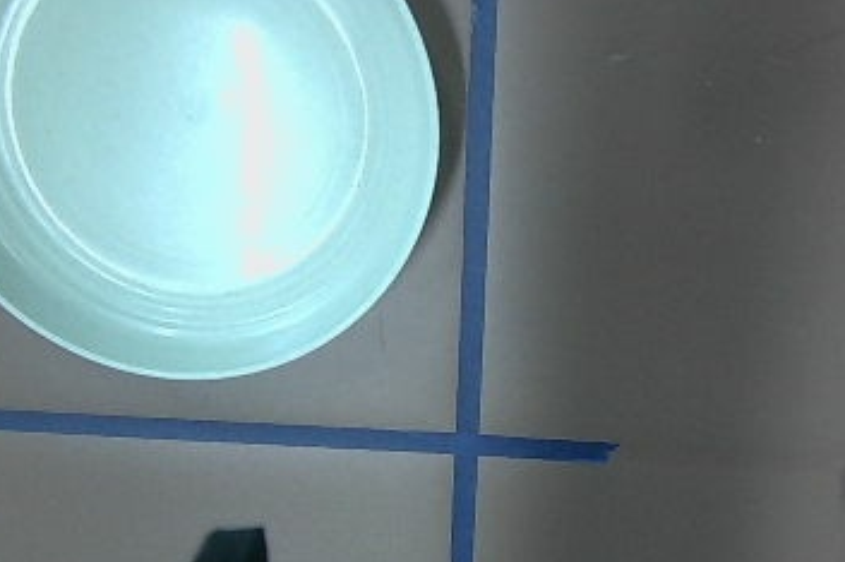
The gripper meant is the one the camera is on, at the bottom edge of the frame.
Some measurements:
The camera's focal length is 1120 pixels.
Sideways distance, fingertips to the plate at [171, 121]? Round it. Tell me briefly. 6 inches left, approximately.
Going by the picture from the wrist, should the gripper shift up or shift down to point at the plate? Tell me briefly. Looks like up.
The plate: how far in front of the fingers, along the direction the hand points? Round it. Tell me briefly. Something like 11 inches.
